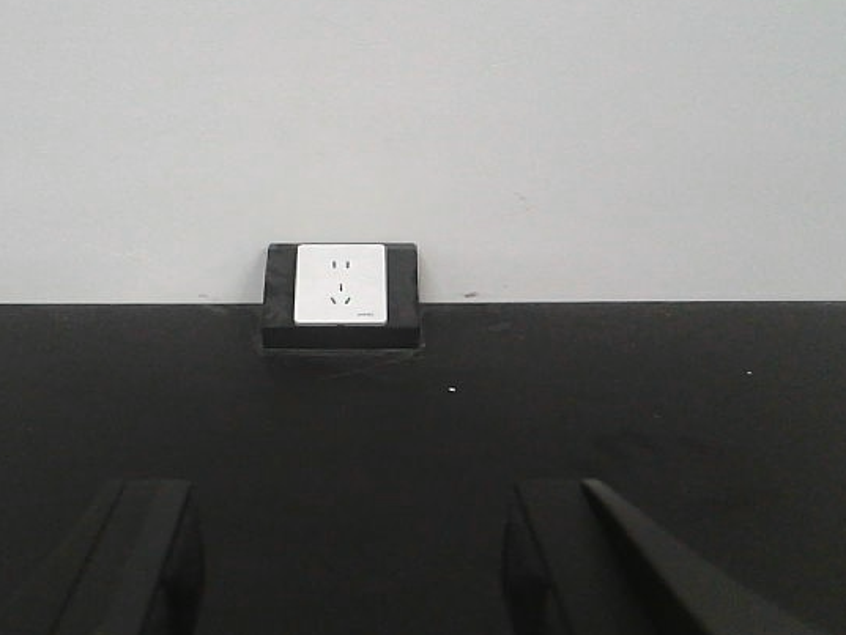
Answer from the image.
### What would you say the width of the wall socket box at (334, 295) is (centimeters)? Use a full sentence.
From the image, the width of the wall socket box at (334, 295) is estimated at 14.6 cm.

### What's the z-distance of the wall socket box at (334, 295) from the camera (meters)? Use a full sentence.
The wall socket box at (334, 295) has a depth from the camera of 0.726 m.

